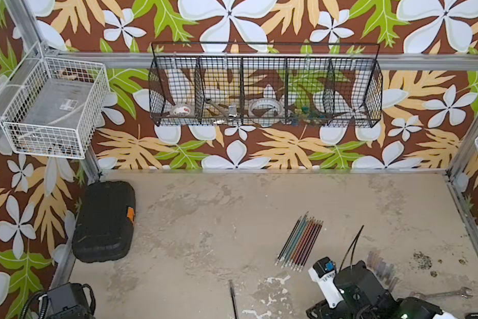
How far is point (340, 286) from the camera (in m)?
0.635
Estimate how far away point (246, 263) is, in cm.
101.9
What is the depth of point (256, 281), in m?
0.981
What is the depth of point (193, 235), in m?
1.085
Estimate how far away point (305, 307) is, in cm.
94.1
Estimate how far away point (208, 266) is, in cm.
101.5
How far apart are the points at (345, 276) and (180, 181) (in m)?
0.728
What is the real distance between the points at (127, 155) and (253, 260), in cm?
55.7
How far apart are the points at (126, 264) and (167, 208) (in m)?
0.211
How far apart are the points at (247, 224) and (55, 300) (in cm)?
56.5
